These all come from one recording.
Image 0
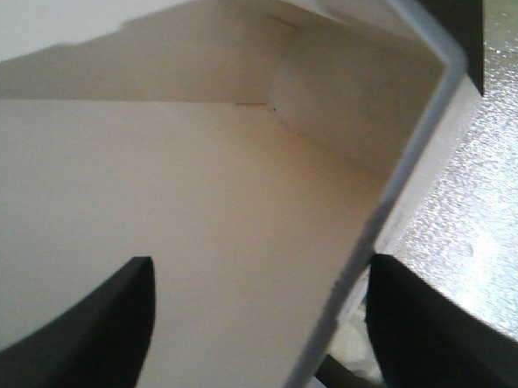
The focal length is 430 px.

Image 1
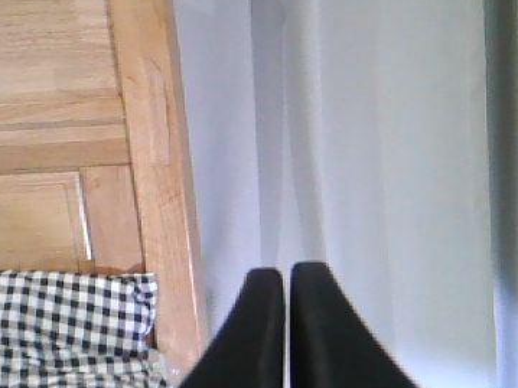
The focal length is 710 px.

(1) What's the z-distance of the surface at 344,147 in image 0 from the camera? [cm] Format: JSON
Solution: {"answer_cm": 55.7}
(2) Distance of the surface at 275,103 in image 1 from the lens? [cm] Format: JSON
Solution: {"answer_cm": 96.9}
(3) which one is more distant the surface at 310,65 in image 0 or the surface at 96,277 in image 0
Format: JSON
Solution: {"answer": "surface at 310,65 in image 0"}
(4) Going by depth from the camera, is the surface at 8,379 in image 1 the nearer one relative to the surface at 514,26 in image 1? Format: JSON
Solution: {"answer": true}
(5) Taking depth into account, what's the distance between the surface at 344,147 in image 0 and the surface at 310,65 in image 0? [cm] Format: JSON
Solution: {"answer_cm": 12.0}
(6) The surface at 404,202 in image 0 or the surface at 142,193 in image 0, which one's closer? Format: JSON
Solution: {"answer": "surface at 404,202 in image 0"}
